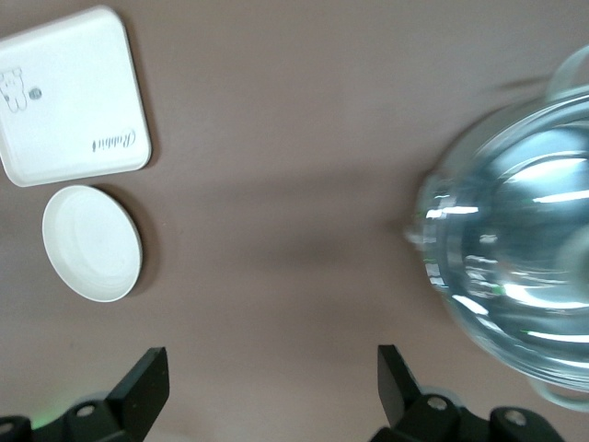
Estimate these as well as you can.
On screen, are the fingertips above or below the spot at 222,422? above
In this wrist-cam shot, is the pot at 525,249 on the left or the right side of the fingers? right
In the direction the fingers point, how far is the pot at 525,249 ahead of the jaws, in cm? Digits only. 19.8
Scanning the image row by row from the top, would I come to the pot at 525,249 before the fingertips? yes
